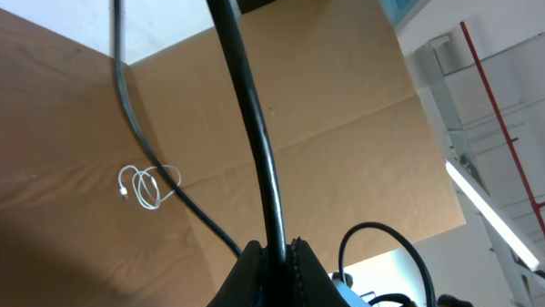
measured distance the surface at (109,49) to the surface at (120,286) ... 0.607m
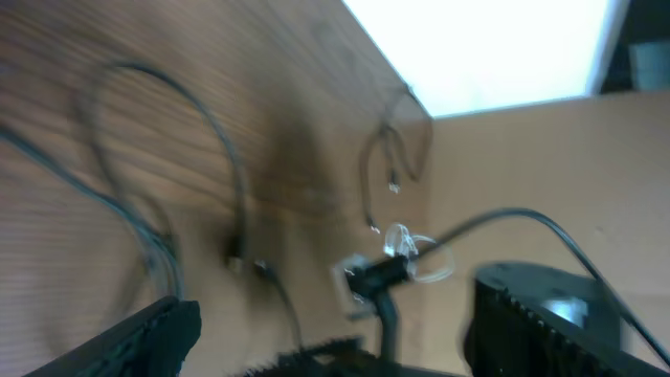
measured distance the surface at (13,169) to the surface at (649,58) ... 1.030m
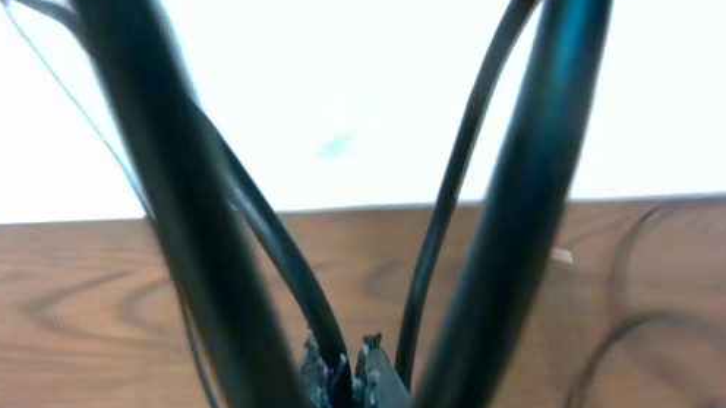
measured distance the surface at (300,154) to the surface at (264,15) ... 0.145m
